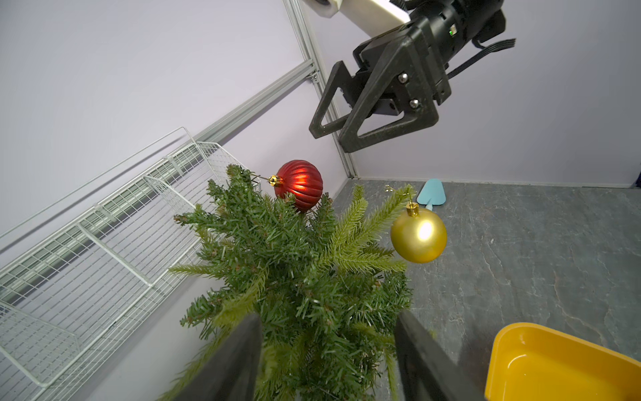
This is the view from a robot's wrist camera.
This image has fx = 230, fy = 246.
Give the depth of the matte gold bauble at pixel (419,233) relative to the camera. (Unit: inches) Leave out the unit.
9.3

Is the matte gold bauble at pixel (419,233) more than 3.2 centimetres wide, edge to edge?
Yes.

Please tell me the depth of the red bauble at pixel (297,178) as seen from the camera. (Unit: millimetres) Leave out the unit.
249

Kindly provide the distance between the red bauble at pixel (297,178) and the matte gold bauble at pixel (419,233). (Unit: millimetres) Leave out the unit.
140

